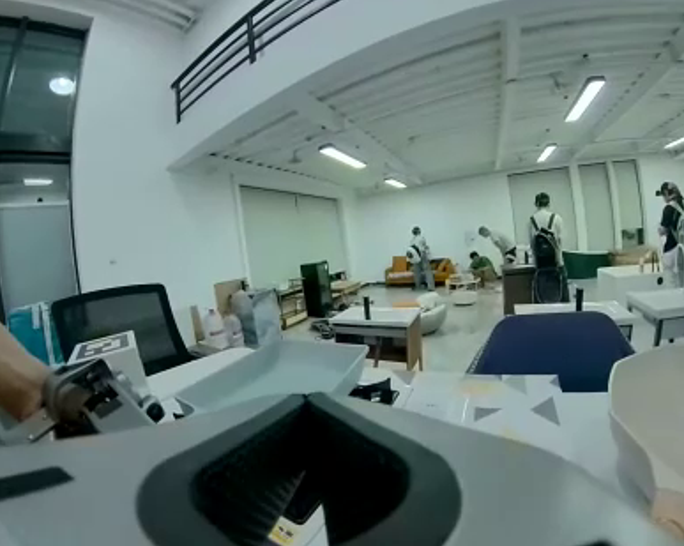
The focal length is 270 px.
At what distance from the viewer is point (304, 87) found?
6.192ft

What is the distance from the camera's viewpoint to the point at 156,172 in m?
2.788

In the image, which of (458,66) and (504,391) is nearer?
(504,391)

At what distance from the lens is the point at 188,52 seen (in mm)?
2760

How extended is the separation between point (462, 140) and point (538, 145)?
4.982ft

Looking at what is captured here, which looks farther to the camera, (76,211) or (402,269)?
(402,269)

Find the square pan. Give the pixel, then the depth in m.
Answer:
[273, 375], 0.406 m

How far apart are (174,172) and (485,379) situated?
12.739 feet

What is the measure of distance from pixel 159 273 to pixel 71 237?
1.139 m

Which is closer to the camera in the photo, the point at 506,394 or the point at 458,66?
the point at 506,394

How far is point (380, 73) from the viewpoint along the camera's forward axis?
7.050 ft

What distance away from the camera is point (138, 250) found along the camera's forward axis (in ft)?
8.612

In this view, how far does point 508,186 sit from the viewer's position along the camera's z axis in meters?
5.211

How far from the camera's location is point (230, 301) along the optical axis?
3715 millimetres

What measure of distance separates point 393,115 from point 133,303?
3.287 m

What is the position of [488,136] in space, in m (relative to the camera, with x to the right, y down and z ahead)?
(2.293, -2.050, 3.622)

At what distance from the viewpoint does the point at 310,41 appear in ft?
5.471

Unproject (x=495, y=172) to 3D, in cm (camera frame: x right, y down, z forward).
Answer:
(338.9, -215.0, 528.4)
